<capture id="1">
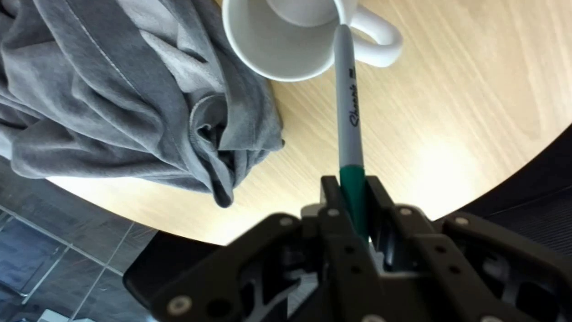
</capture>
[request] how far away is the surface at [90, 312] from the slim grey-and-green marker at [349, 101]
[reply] about 391.4 cm
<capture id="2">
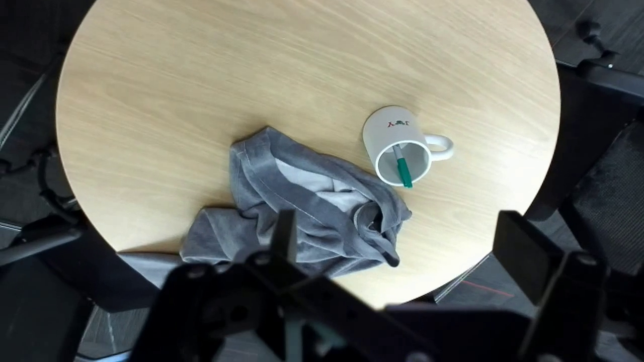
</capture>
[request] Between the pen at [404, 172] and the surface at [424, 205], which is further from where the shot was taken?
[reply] the surface at [424, 205]
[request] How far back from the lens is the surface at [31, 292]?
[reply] about 113.0 cm
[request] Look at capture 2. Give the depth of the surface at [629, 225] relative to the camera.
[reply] about 96.6 cm
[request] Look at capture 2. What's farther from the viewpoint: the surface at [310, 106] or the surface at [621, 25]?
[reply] the surface at [621, 25]
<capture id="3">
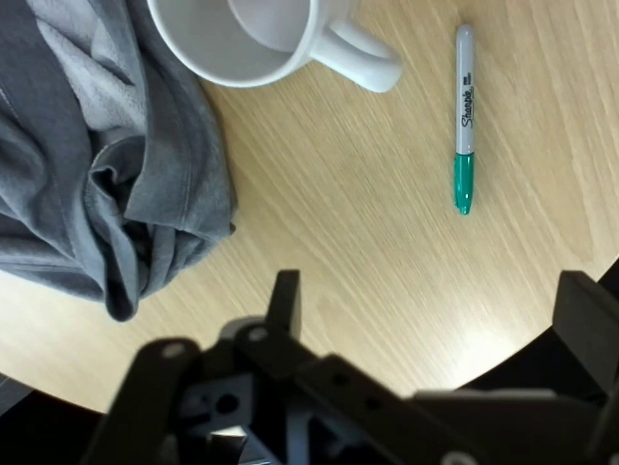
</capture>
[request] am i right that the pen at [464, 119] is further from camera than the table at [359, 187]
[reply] no
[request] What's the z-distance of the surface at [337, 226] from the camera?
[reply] about 39.6 cm
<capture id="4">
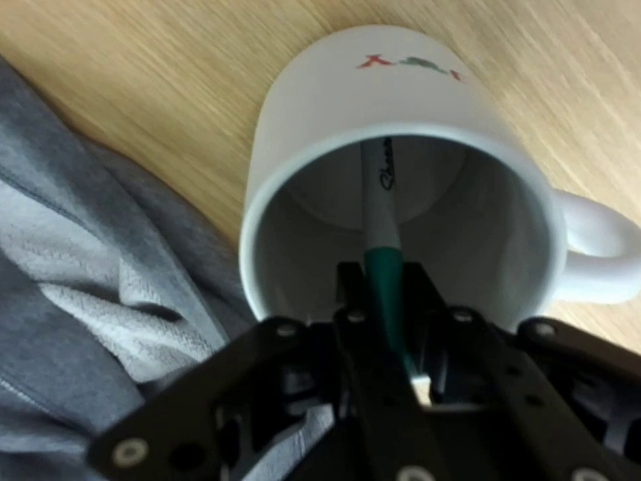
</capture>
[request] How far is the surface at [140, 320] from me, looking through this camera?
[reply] about 24.3 cm
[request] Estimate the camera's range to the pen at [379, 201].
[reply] about 17.4 cm
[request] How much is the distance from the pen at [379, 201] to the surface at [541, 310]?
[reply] about 6.1 cm
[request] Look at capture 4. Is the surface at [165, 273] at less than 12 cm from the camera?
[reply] no
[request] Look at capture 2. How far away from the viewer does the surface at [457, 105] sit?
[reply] about 63.8 cm
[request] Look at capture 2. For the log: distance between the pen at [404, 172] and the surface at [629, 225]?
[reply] about 78.8 cm
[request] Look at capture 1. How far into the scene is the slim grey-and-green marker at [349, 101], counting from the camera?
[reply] about 17.6 cm
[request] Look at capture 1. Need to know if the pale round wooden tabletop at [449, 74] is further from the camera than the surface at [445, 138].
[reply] no
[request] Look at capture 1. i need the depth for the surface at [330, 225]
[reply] about 11.8 cm
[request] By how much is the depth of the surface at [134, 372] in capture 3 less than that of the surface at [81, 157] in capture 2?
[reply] 53.3 cm
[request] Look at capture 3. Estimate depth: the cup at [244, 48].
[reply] about 30.3 cm
